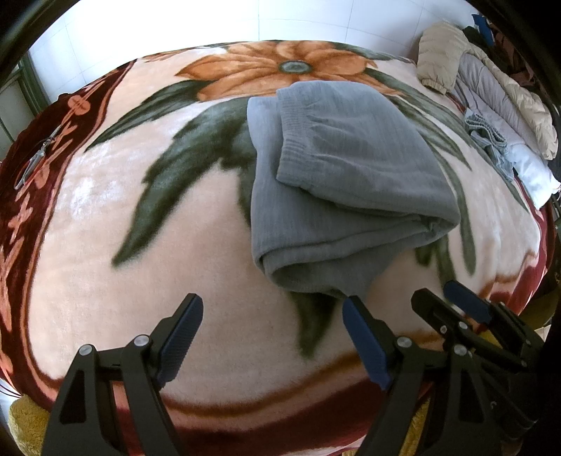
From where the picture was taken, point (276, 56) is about 371 millimetres away.
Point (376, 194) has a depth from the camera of 124 millimetres.
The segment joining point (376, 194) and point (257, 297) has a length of 104 millimetres.
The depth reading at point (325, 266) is 134 millimetres.
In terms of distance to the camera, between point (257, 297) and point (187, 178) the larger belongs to point (187, 178).
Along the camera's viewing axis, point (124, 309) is 129 millimetres out.
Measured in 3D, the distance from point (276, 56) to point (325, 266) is 508 millimetres.
